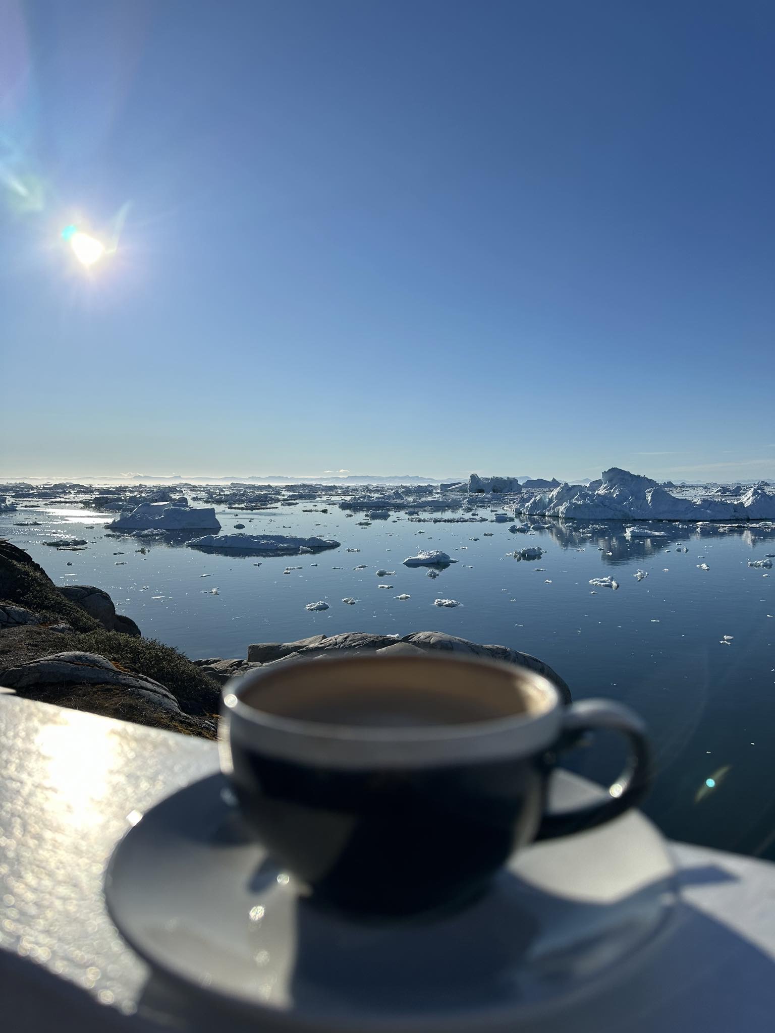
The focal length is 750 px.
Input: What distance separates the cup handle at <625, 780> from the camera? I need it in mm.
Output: About 221 millimetres from the camera.
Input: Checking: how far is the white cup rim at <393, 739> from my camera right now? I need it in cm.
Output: The camera is 18.4 centimetres from the white cup rim at <393, 739>.
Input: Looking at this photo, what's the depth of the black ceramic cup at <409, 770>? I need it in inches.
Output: 7.3 inches or so.
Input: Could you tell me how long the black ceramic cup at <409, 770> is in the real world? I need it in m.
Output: 0.113 metres.
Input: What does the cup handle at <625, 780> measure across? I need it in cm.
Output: About 2.9 centimetres across.
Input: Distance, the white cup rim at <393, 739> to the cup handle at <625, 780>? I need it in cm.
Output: Estimated: 8.1 centimetres.
